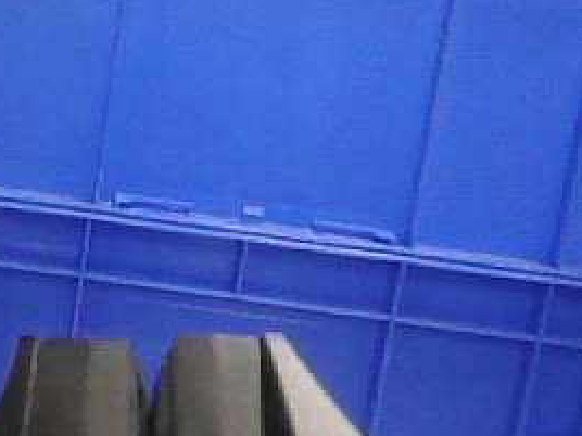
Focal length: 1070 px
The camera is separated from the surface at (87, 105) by 471 millimeters.
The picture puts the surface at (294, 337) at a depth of 503 millimeters.
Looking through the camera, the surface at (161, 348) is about 494 millimeters away.
